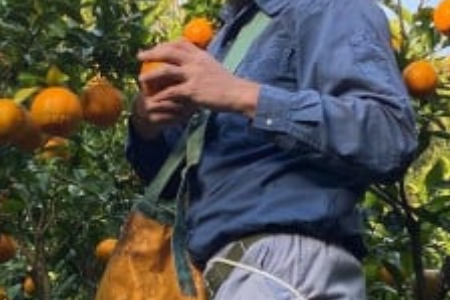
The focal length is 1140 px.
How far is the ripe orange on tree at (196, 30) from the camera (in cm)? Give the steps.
Edge pixels: (186, 22), (212, 38)
Real size ~ 7.1 cm
Size in pixels = sqrt((212 - 186)**2 + (38 - 22)**2) = 31 px
Distance = focal length * real size / size in pixels = 1140 * 7.1 / 31 = 261.1 cm
